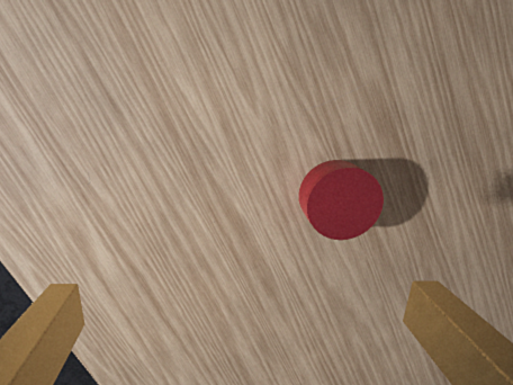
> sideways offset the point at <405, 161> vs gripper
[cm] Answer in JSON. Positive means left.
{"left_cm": -11.6}
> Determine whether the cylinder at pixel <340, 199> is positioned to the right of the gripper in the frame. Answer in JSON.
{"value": true}
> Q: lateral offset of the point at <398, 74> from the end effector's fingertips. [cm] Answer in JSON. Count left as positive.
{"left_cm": -10.3}
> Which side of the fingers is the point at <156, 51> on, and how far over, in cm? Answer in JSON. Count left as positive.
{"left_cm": 4.4}
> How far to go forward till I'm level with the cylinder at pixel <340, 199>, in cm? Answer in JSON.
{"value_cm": 10.6}
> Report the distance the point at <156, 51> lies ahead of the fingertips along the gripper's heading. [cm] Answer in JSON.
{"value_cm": 13.7}
